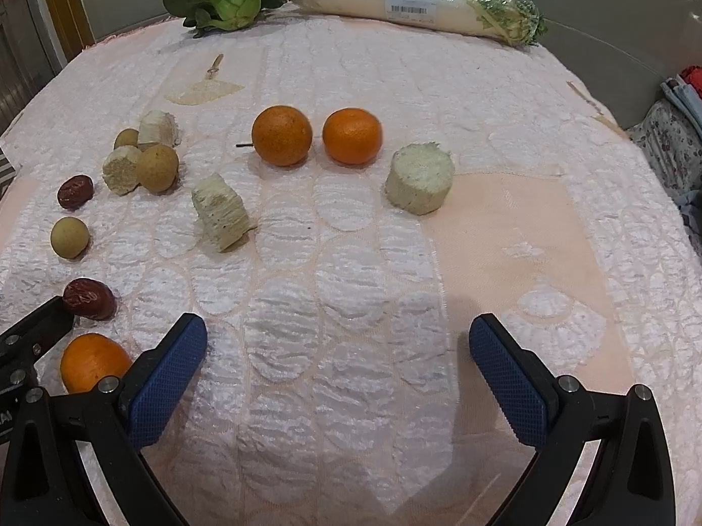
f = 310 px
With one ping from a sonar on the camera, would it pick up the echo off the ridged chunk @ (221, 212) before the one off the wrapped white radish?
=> yes
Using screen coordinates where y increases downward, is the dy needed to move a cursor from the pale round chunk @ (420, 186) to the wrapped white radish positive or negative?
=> negative
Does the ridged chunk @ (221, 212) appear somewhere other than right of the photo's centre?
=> yes
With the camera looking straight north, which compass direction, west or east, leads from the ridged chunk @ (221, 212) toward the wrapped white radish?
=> east
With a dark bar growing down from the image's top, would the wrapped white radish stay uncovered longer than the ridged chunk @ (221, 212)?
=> no
